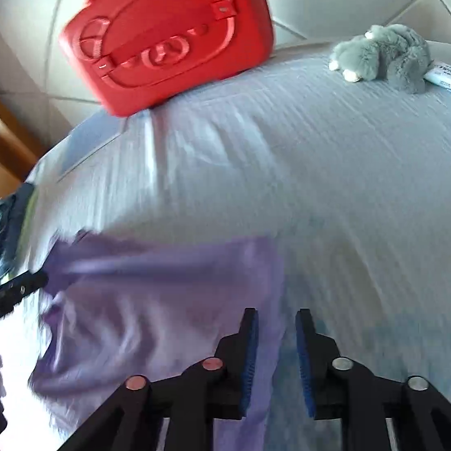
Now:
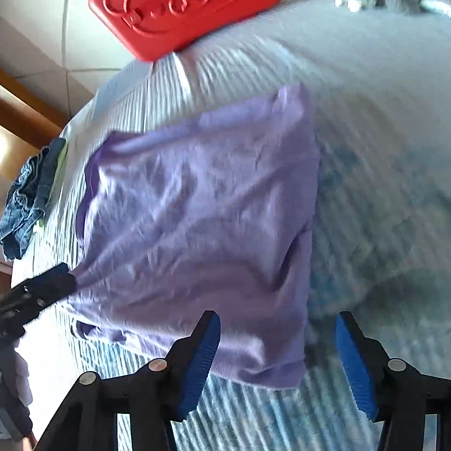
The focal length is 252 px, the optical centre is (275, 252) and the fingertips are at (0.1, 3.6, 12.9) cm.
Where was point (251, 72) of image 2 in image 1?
[222, 171]
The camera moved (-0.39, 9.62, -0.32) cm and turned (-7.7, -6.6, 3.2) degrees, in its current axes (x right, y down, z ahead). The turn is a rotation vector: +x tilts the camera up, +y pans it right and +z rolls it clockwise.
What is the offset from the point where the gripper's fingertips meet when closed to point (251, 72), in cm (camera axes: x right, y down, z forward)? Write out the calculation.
Same point in image 1: (222, 171)
Lens distortion: too large to triangulate
Depth by eye ≈ 23.5 cm
Right of the camera ≈ -2.8 cm
Down from the camera ≈ -20.7 cm
Offset = (right, down, depth) - fingertips = (-2.8, -20.7, 23.5) - (0.1, 3.6, 12.9) = (-2.9, -24.3, 10.6) cm
Between the fingers? no
